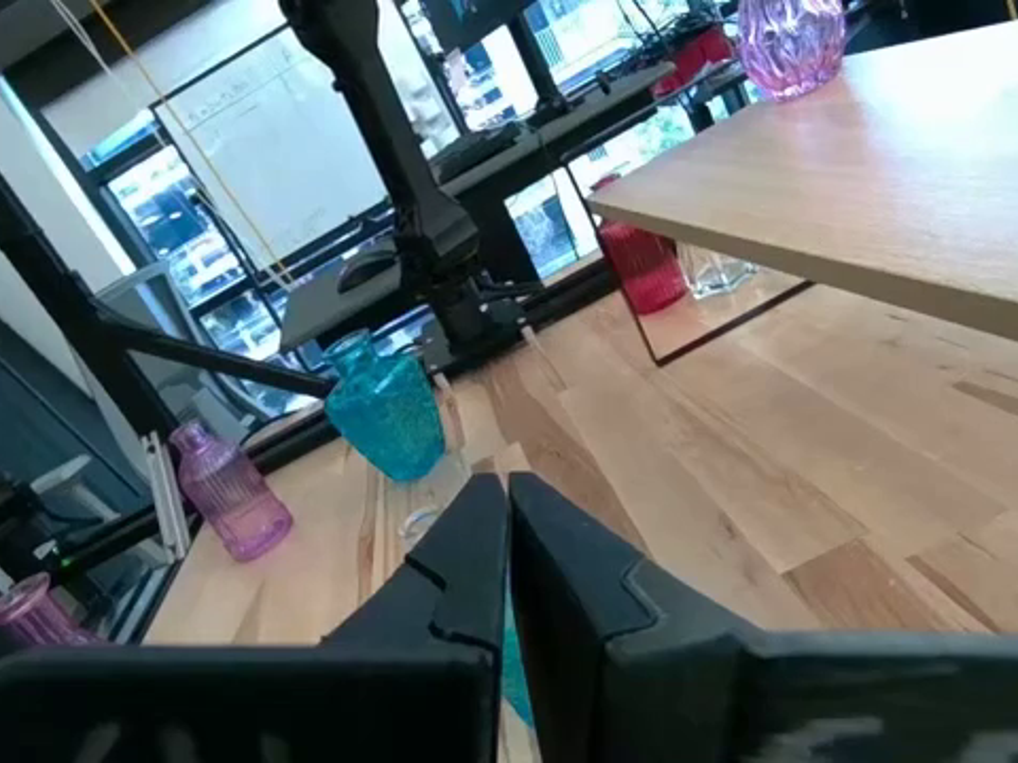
What is the length of the teal-blue vase near (380, 403) at its widest or tallest, whichever is longer?
Answer: 13.3 cm
How wide is the teal-blue vase near (380, 403) from the gripper's point of view?
Answer: 8.5 cm
I'm wondering how far the pink vase near (792, 43) is from the teal-blue vase near (380, 403).
Answer: 37.2 cm
Which one's nearer, the teal-blue vase near (380, 403) or the pink vase near (792, 43)?
Answer: the pink vase
